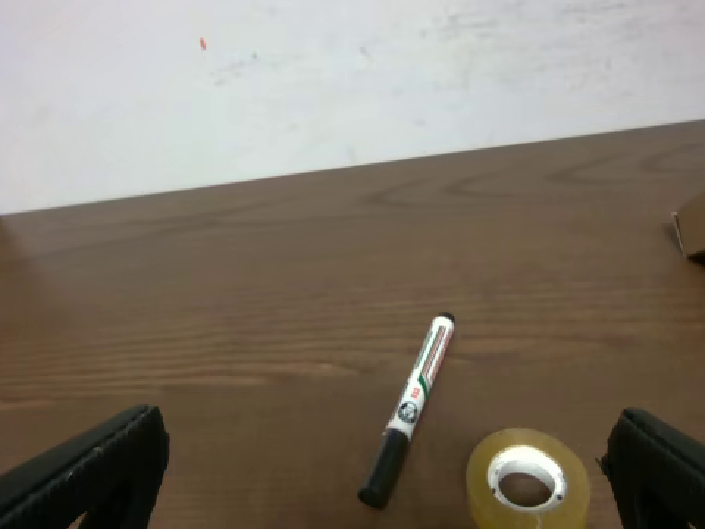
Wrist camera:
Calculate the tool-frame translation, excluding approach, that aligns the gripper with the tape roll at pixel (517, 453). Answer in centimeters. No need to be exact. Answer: Shift 7 centimeters to the right and 11 centimeters down.
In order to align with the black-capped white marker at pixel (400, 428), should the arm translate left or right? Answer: Right, judging by the image.
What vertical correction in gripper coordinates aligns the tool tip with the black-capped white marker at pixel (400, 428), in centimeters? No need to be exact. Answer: The gripper should go 12 centimeters down.
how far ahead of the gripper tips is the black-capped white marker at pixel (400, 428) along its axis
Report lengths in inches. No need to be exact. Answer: About 5 inches along the axis.
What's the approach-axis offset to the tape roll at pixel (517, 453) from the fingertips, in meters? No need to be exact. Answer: 0.10 meters in the pointing direction.
